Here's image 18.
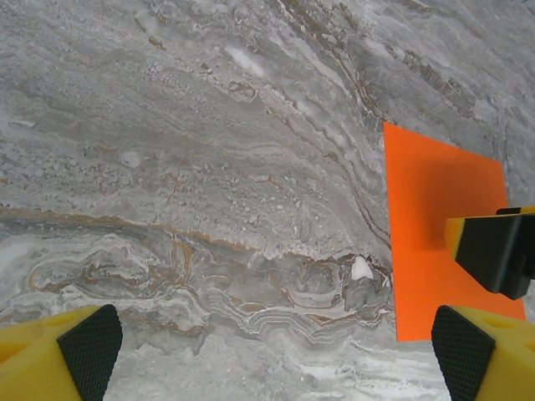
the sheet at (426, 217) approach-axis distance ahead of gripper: 19.9 cm
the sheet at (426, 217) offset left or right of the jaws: right: 14.0 cm
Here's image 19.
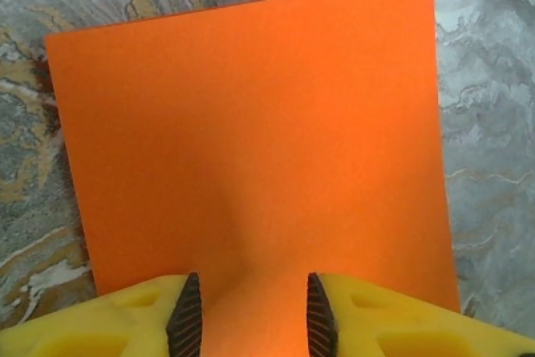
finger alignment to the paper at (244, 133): left: 0.2 cm, then up: 2.4 cm
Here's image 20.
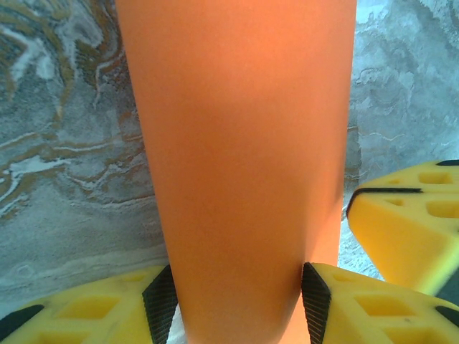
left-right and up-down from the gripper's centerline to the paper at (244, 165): right: 0.1 cm, then up: 4.4 cm
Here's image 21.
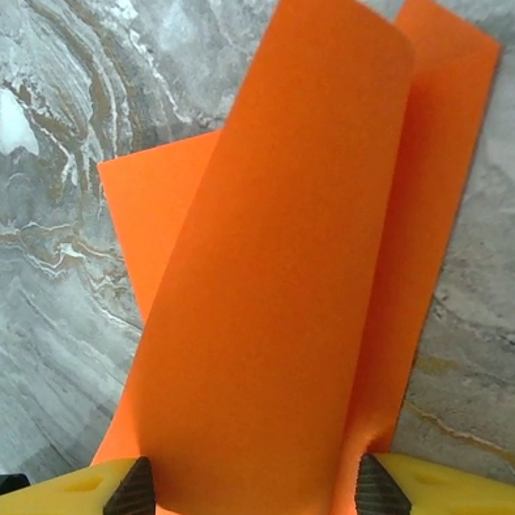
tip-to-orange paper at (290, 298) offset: right: 0.4 cm, then up: 3.9 cm, then back: 0.4 cm
